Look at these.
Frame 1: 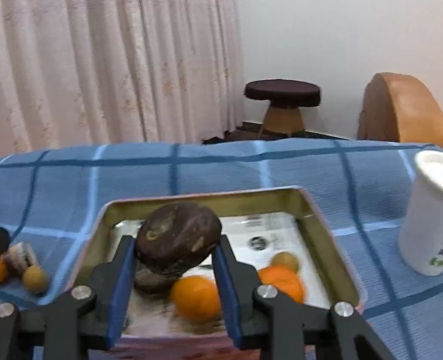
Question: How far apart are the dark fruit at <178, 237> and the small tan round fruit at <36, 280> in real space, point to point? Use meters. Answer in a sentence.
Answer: It comes to 0.18 m.

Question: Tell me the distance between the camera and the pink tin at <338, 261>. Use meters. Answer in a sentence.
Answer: The depth is 0.18 m.

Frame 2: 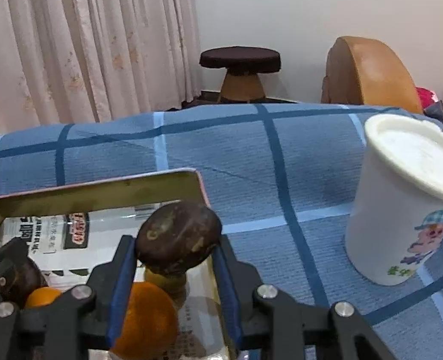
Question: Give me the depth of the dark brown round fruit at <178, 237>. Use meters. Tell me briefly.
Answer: Looks like 0.10 m.

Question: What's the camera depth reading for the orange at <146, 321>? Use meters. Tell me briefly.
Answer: Roughly 0.11 m.

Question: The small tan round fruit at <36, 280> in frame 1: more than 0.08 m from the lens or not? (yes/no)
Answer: yes

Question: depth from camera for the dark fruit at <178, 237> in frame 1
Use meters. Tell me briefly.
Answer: 0.10 m.

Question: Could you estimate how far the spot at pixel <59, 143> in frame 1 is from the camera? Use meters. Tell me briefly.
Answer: Close to 1.07 m.

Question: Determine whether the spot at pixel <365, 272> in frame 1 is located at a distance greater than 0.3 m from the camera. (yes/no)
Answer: no

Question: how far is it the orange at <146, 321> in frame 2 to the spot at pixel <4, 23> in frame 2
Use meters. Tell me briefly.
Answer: About 1.27 m apart.

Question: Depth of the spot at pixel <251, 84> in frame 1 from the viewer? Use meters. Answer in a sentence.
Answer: It's 2.04 m away.

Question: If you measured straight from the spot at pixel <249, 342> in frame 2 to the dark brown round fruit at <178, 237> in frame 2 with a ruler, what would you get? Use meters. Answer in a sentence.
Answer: That's roughly 0.05 m.

